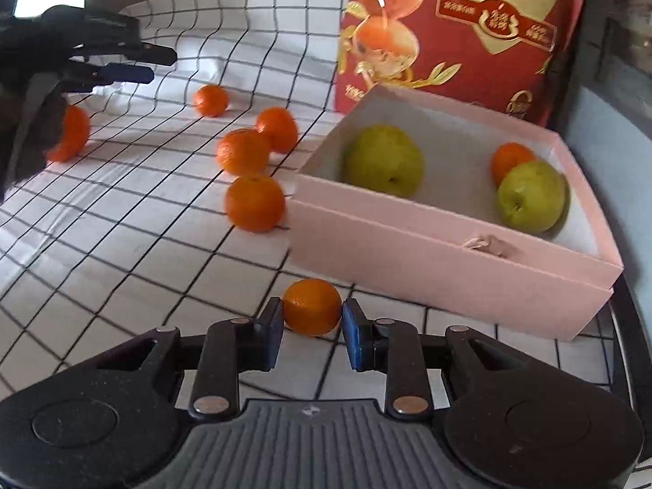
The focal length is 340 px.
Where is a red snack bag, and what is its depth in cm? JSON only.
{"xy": [459, 9], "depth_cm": 24.7}
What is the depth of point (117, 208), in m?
0.260
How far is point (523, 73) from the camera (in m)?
0.249
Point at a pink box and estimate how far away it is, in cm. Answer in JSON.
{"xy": [404, 248], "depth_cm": 17.5}
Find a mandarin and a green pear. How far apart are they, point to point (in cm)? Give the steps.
Mandarin: pixel (253, 199), depth ≈ 22.6 cm
Green pear: pixel (381, 160), depth ≈ 23.6 cm
Offset in the image plane ≈ 9.4 cm
Depth offset = 23.6 - 22.6 = 1.0 cm
Distance = √(offset in the image plane² + depth offset²) = √(9.4² + 1.0²) = 9.5 cm
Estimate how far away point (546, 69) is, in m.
0.237
